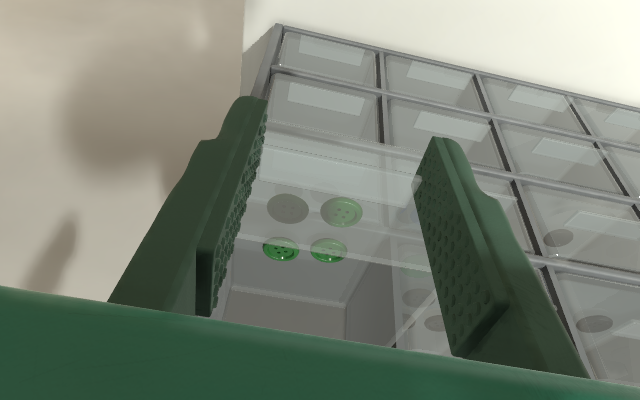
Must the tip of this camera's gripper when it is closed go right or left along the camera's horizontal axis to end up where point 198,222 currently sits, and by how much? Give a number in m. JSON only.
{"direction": "left", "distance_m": 0.033}

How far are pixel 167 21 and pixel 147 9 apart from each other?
0.052 metres

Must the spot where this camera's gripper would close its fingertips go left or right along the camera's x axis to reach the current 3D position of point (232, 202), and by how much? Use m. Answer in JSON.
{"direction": "left", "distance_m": 0.028}

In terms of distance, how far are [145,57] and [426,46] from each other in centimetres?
45.1

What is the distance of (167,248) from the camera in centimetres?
7.0

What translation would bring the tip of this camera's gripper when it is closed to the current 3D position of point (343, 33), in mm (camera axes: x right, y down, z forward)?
(13, -132, 219)

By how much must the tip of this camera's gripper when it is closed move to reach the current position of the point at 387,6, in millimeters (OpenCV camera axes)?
(51, -147, 199)

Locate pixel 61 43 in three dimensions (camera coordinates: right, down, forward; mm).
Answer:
(-392, -237, 587)

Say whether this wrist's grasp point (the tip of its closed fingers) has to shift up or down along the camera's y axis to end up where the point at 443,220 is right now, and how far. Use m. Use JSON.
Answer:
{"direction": "down", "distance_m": 0.031}

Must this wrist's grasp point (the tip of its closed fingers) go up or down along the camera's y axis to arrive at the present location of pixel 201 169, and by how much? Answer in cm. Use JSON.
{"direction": "down", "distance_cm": 1.8}

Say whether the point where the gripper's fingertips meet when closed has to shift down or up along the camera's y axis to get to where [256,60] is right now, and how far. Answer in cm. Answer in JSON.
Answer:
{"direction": "up", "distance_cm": 11.6}

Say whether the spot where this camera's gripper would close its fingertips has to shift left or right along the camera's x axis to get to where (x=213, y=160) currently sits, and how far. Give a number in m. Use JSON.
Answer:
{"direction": "left", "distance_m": 0.035}

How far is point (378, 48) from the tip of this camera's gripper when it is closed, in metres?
0.257

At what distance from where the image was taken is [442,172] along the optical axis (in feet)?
0.387

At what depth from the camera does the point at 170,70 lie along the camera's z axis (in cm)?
59.7

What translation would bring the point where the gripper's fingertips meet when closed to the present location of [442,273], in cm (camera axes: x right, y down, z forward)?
(2.4, 4.4, -4.1)

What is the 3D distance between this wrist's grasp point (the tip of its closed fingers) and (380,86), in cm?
20.4

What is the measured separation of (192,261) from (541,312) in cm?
6.9

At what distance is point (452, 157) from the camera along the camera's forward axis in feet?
0.400

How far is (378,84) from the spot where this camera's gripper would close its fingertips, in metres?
0.215
